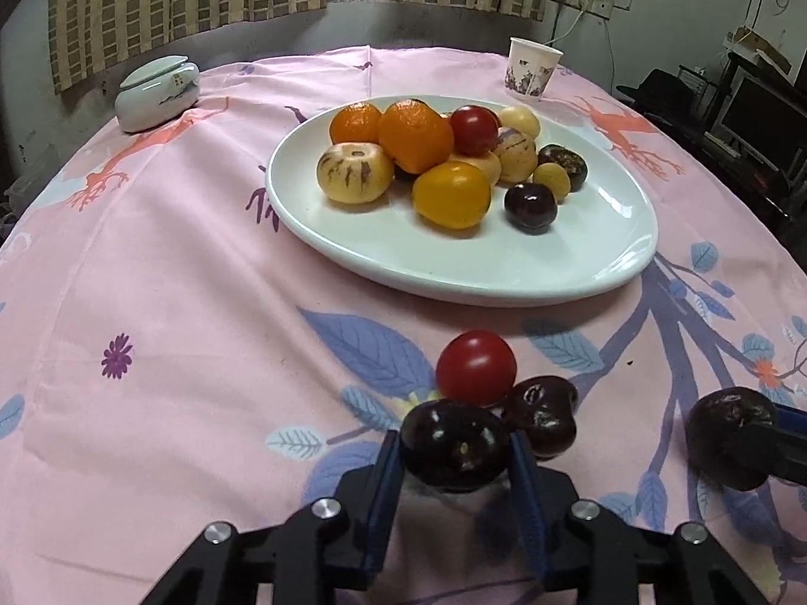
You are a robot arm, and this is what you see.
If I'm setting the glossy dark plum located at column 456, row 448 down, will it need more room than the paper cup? no
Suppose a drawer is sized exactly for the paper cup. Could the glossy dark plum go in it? yes
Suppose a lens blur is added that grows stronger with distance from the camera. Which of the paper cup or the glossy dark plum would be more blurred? the paper cup
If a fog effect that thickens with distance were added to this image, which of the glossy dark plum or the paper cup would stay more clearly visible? the glossy dark plum
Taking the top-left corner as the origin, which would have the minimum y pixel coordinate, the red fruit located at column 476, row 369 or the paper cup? the paper cup
